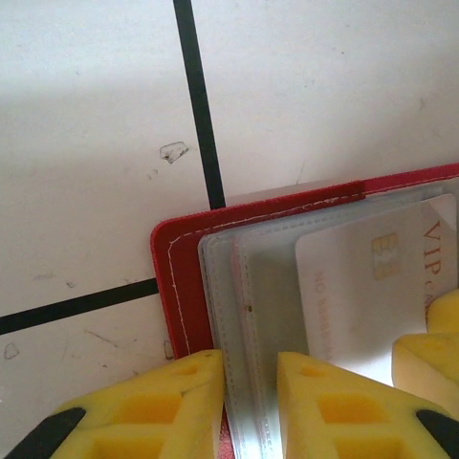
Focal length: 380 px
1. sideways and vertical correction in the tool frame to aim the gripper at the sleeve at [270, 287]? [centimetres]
right: 0.5, up: 2.0
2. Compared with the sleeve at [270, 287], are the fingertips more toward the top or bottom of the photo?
bottom
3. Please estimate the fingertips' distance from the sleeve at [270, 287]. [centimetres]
2.2
